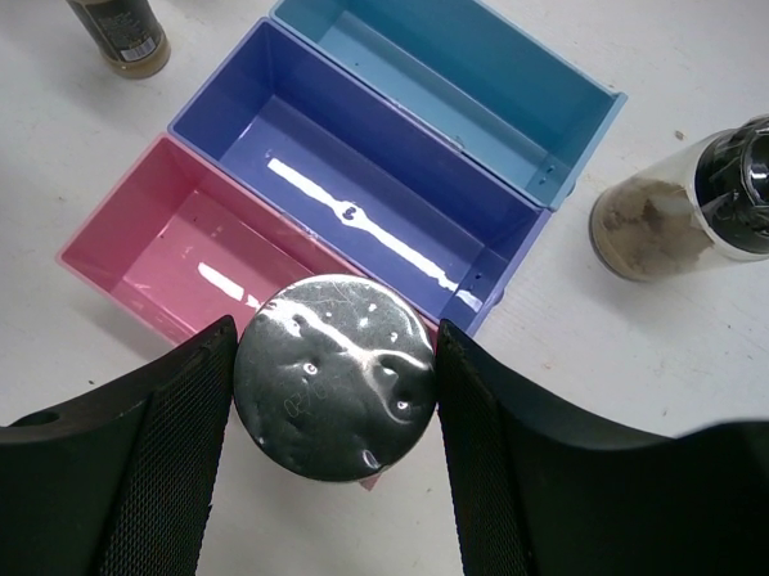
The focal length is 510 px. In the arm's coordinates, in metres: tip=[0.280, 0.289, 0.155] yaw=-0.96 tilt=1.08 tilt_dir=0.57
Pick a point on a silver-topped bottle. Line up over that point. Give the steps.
Silver-topped bottle: at (332, 390)
Going straight down, the gripper lands at: (336, 330)
Offset right in the picture: about -0.001 m
Offset up in the picture: about -0.017 m
Picture right, in the arm's axes = (cos(yaw), sin(yaw)) = (cos(-0.96), sin(-0.96)) = (0.574, -0.819)
Picture up, in the arm's axes = (-sin(yaw), cos(yaw)) = (0.819, 0.574)
Move = offset right * picture right + offset up * picture up = -0.001 * (0.574, -0.819) + (-0.017) * (0.819, 0.574) = (-0.014, -0.009) m
Target = tip + move = (0.280, 0.289) + (-0.014, -0.009) = (0.266, 0.280) m
Length of the move = sqrt((-0.014)^2 + (-0.009)^2) = 0.017 m
Lined up before the move (within 0.02 m)? 0.017 < 0.02, so yes
